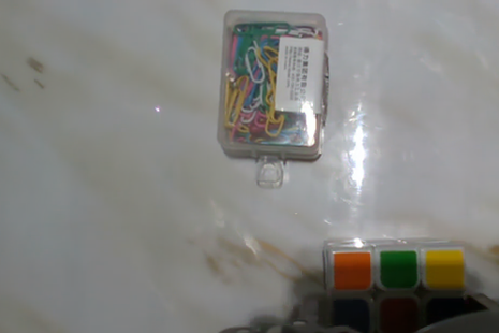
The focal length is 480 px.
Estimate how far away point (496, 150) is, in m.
0.251
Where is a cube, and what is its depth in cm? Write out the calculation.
Pixel: (396, 280)
Edges: (399, 250), (399, 288)
Size in the image = 288 - 250 = 38 px
Real size: about 1.4 cm
Distance from the camera = focal length * real size / size in the image = 480 * 1.4 / 38 = 17.7 cm
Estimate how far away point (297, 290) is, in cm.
25.2
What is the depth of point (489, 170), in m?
0.250
